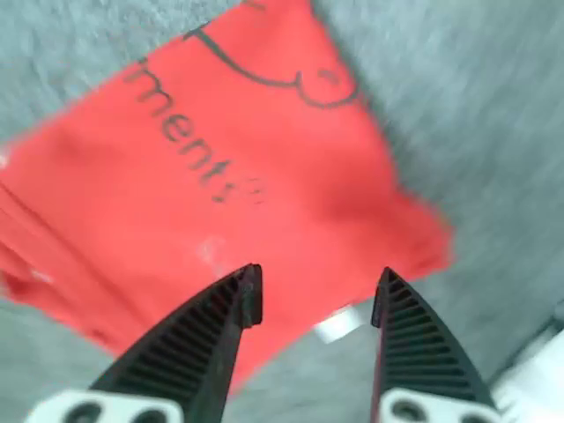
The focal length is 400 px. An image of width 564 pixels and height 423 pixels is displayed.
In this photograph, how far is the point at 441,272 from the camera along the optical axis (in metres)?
0.213

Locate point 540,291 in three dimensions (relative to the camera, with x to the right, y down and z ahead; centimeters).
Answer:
(14.1, 4.4, 21.6)

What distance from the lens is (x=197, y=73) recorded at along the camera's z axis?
0.627 feet

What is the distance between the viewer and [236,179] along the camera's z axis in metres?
0.203

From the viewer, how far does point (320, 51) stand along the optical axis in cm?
18.8

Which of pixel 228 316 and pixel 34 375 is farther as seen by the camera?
pixel 34 375

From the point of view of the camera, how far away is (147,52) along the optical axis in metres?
0.189

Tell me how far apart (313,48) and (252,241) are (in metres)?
0.099

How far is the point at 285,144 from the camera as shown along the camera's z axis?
0.198 metres

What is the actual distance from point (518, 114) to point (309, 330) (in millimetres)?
153

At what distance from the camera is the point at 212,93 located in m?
0.193

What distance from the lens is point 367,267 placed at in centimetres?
21.2

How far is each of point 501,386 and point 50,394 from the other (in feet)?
0.836

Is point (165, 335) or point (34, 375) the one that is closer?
point (165, 335)

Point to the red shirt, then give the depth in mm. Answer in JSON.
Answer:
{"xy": [220, 133], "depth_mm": 197}

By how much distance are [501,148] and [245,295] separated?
15.5 cm

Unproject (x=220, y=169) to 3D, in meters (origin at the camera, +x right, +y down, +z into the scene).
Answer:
(-0.029, -0.020, 0.201)

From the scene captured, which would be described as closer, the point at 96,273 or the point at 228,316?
the point at 228,316
